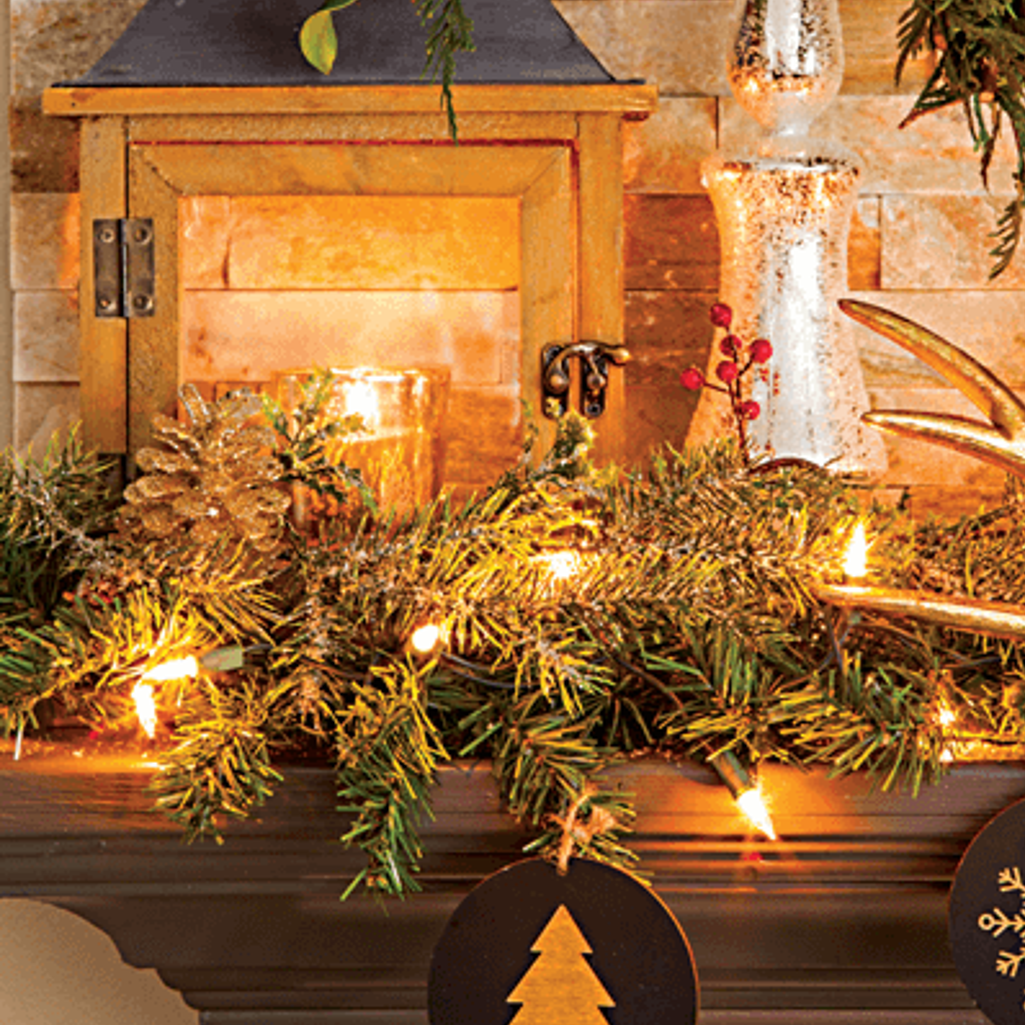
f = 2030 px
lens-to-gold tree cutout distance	69.7cm
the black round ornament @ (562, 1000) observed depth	69.6cm
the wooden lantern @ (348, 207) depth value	83.2cm
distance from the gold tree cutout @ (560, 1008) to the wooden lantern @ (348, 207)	32.3cm
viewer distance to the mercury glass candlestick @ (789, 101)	85.7cm
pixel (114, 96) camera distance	80.5cm
